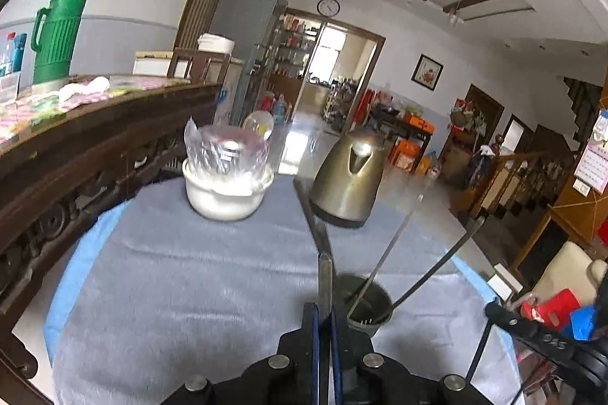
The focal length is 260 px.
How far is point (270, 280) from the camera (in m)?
0.398
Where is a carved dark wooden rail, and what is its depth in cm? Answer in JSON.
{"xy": [120, 153], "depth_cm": 37.7}
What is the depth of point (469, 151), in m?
4.172
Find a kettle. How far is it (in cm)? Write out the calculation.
Pixel: (342, 194)
Endpoints: (321, 165), (378, 187)
Size in pixels = sqrt((378 - 321)**2 + (187 - 165)**2) = 61 px
Physical size ~ 13.7 cm
Depth = focal length * physical size / size in pixels = 260 * 13.7 / 61 = 58.4 cm
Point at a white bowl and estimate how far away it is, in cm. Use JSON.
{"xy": [213, 205], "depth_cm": 44.0}
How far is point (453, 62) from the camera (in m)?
3.421
